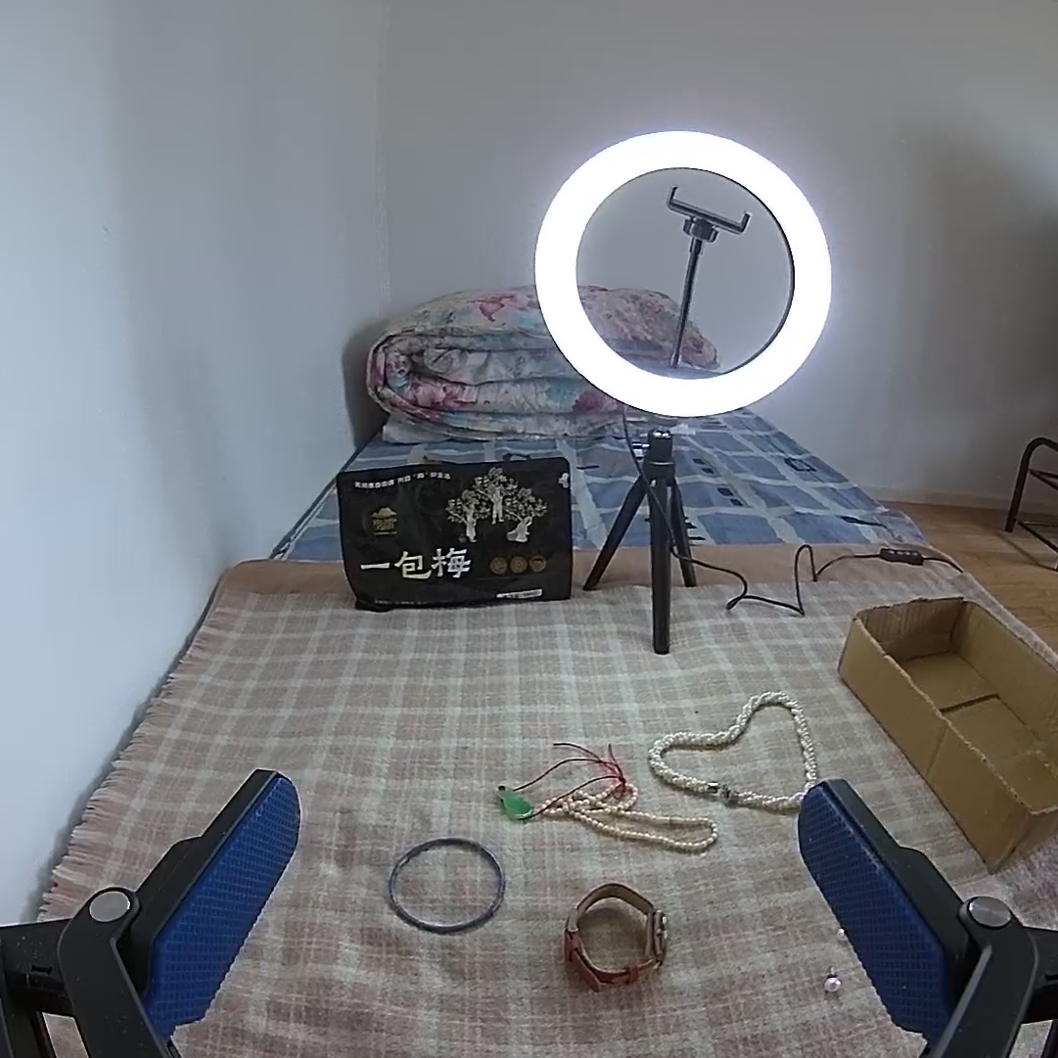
In a top-to-bottom list of what's in the photo, would the pale tree drawing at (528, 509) be placed after the brown leather watch? Return JSON.
Answer:
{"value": "no"}
If a robot cleared objects in order of distance from the camera, farthest first, would the brown leather watch be cleared before the pale tree drawing? Return JSON.
Answer:
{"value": "no"}
If the camera's near clipping plane were pushed steadily outward, which of the brown leather watch or the pale tree drawing would get clipped first? Return JSON.
Answer:
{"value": "the brown leather watch"}
